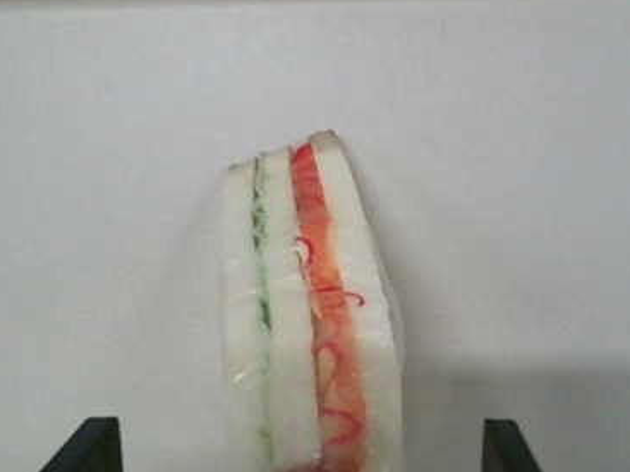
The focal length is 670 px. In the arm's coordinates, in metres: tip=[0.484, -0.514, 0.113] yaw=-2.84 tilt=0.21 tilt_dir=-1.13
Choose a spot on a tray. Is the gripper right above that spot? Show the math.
Tray: pixel (627, 229)
Going straight down, the gripper lands at: (316, 406)
Offset right in the image ≈ 0.119 m
Offset up in the image ≈ 0.051 m
Image right, in the arm's axes = (cos(yaw), sin(yaw)) = (cos(-2.84), sin(-2.84)) = (-0.955, -0.297)
Image up, in the arm's axes = (-sin(yaw), cos(yaw)) = (0.297, -0.955)
Move = offset right · image right + offset up · image up = 0.119 · (-0.955, -0.297) + 0.051 · (0.297, -0.955) = (-0.098, -0.084) m
Goal = tip + move = (0.484, -0.514) + (-0.098, -0.084) = (0.386, -0.598) m
Length of the move = √((-0.098)² + (-0.084)²) = 0.129 m
Lined up (within 0.02 m)? 0.129 ≥ 0.02, so no
